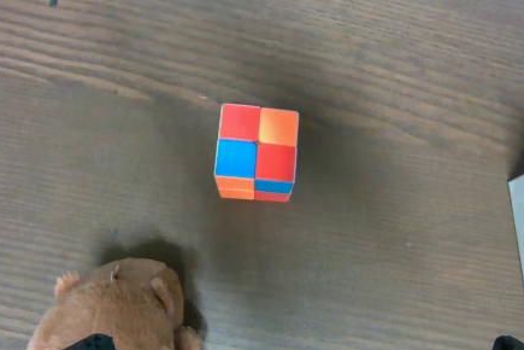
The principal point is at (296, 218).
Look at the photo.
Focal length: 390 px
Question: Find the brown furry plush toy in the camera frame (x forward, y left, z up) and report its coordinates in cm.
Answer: (19.5, 8.8, -4.2)

